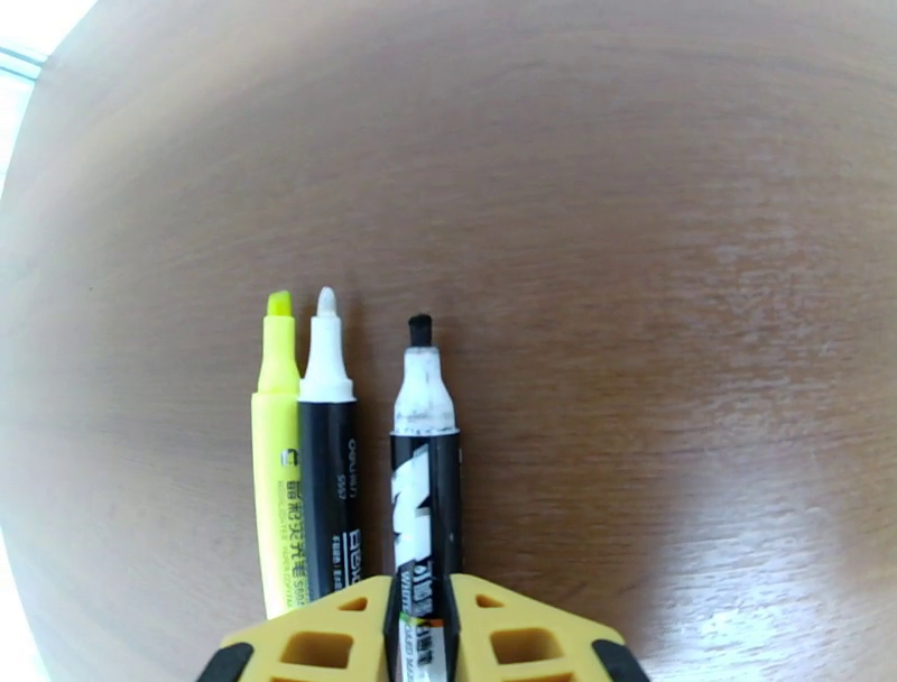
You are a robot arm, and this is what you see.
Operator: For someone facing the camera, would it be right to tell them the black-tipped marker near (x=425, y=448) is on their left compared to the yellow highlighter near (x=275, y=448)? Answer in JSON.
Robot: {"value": "yes"}
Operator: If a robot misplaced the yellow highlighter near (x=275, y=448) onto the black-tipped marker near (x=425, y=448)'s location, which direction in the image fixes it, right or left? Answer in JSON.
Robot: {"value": "left"}
